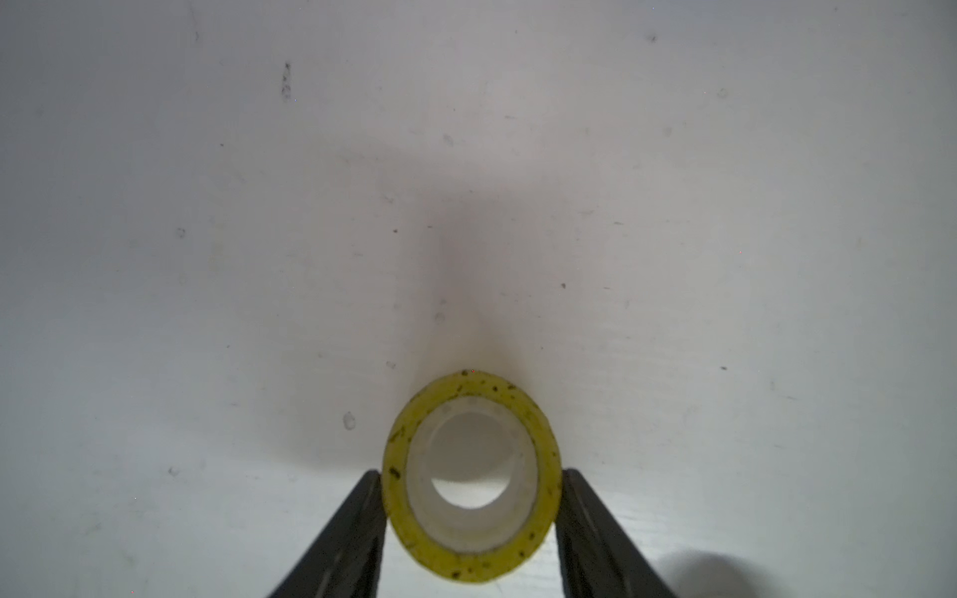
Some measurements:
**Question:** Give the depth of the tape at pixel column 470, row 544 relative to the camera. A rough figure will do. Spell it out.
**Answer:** Nine centimetres.

